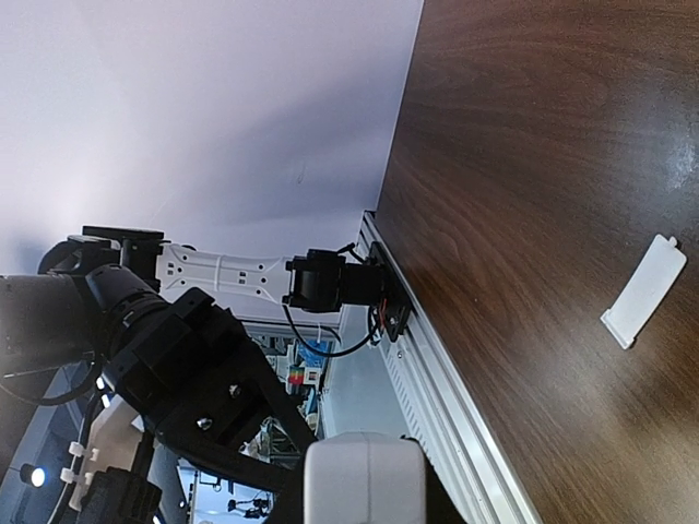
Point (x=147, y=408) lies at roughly 14.1 cm from the camera.
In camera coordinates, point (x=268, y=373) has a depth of 16.3 cm.
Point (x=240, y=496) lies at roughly 297.1 cm from the camera.
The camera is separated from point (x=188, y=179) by 64.5 cm.
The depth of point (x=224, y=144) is 62.5 cm.
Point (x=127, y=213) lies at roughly 65.2 cm from the camera.
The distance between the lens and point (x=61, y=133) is 54.7 cm.
